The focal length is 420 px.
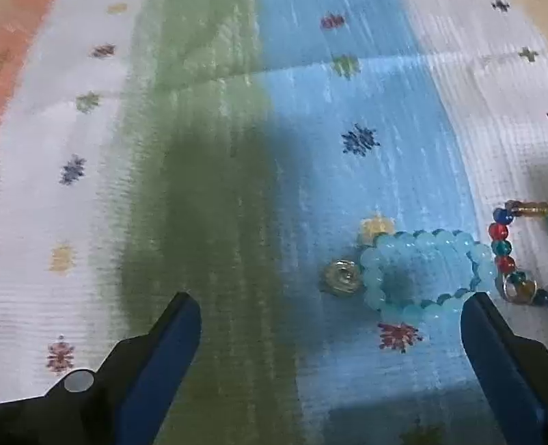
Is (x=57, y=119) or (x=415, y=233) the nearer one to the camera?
(x=415, y=233)

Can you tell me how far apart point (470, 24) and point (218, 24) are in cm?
20.0

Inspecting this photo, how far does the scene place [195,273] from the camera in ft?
0.733

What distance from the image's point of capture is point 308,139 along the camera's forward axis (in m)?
0.253

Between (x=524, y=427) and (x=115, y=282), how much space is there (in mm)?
209

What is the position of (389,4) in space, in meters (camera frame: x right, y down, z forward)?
(0.089, -0.175, 0.296)

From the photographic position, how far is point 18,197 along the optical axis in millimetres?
255

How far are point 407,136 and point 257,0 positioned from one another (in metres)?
0.176

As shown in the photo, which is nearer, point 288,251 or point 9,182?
point 288,251

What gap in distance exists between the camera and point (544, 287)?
198 millimetres

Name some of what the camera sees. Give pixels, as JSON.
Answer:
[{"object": "multicoloured bead bracelet", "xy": [542, 255]}, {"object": "pale blue bead bracelet", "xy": [422, 276]}]

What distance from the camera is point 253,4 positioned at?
31.2 centimetres

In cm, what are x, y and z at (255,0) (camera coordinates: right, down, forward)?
(-2.0, -18.2, 31.4)

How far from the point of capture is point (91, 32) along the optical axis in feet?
1.047

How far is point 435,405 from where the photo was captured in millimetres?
185

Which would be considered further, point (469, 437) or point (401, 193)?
point (401, 193)

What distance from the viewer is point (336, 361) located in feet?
0.652

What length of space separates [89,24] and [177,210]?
219mm
